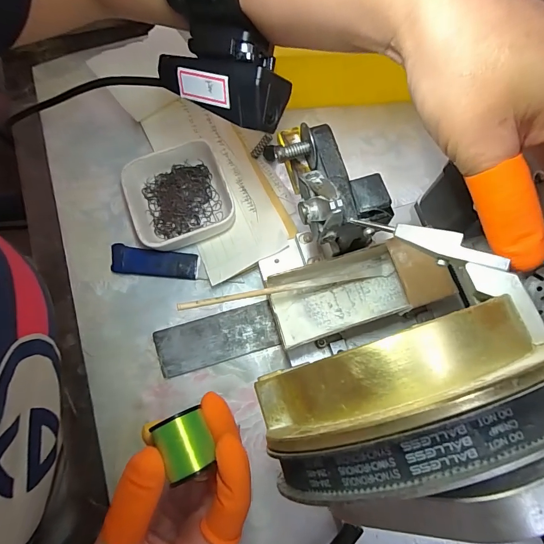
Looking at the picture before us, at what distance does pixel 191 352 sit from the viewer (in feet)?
0.966

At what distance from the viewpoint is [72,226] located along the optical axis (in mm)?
331

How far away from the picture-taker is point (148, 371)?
0.296 meters

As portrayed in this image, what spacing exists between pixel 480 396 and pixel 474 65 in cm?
10.3

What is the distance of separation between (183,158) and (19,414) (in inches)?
8.79

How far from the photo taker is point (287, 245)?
0.300m

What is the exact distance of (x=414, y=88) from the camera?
136 mm

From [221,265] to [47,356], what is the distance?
0.139 m

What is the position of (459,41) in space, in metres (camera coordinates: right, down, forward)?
(0.061, -0.075, 0.119)

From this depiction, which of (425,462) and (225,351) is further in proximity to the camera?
(225,351)

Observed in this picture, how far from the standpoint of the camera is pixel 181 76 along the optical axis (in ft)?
0.665

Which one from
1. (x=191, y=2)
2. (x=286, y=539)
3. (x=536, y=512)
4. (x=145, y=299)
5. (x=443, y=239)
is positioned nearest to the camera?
(x=536, y=512)

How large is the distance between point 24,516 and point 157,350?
0.125 meters

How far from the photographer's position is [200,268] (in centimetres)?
31.6

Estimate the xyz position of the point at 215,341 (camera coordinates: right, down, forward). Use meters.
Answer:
(-0.045, 0.057, 0.298)

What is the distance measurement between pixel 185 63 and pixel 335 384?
18.1 centimetres

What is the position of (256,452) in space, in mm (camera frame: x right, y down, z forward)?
(-11, 137, 276)

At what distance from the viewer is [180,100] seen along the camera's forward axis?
0.343 m

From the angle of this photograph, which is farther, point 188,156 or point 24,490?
point 188,156

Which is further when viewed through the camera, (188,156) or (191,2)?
(188,156)

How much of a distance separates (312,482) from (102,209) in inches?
11.94

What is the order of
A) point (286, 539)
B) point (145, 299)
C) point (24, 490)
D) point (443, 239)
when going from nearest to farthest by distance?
point (443, 239) < point (24, 490) < point (286, 539) < point (145, 299)

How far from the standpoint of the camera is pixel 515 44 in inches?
4.41
